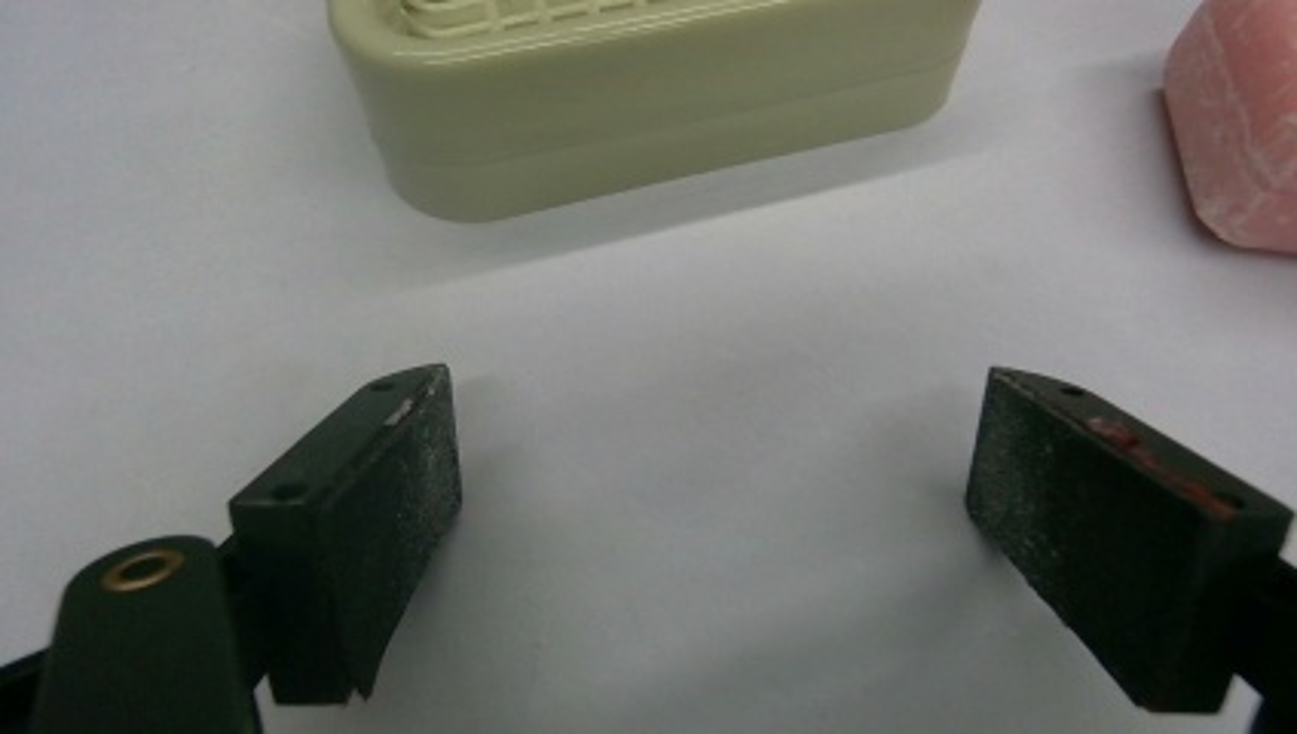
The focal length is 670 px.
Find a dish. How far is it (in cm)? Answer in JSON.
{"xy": [659, 99], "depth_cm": 11.5}
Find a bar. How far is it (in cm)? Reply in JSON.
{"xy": [1243, 129], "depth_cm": 11.3}
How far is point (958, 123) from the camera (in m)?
0.140
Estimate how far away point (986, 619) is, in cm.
9.2
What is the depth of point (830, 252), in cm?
12.3
